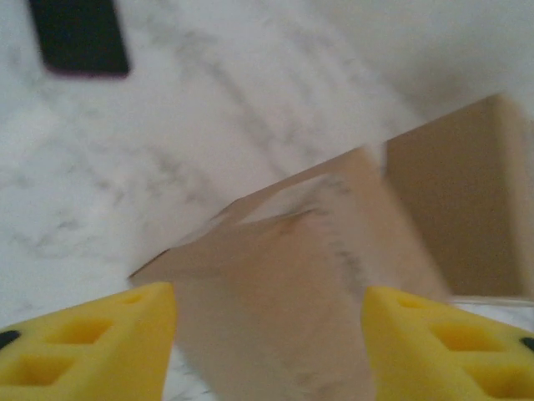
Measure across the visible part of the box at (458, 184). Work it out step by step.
True size ≈ 22.4 cm
Opposite edges: (457, 111), (462, 296)
Apparent size = √((462 - 457)² + (296 - 111)²) = 185 px
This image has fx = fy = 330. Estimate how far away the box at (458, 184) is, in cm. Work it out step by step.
Distance from the camera = focal length · true size / apparent size = 330 · 22.4 / 185 = 40.0 cm
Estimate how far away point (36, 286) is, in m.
0.23
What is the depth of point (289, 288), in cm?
15.3
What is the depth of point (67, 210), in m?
0.25
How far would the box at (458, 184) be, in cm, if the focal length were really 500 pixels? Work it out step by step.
Distance from the camera = focal length · true size / apparent size = 500 · 22.4 / 185 = 60.5 cm
